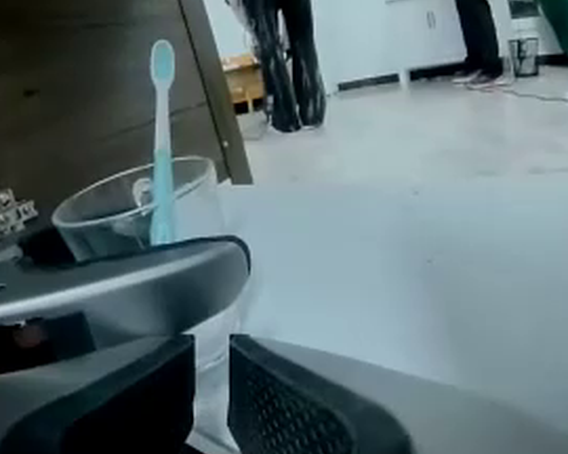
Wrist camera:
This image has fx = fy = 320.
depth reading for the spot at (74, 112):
28.1 centimetres
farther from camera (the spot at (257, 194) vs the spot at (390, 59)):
the spot at (390, 59)
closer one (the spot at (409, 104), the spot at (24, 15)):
the spot at (24, 15)
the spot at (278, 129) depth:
185.1 centimetres
